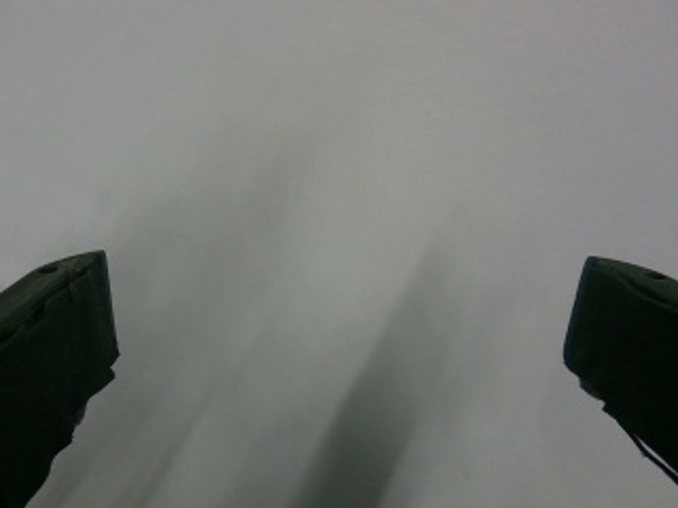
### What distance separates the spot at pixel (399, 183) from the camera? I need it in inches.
Somewhere near 6.7 inches.

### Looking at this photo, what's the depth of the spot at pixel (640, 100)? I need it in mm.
Close to 200 millimeters.

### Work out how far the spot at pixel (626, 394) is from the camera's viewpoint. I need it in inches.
Around 3.1 inches.

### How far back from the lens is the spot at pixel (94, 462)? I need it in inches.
I'd estimate 4.8 inches.

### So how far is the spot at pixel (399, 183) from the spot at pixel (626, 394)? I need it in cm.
10.5 centimeters or so.

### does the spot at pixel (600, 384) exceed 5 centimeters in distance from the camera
yes

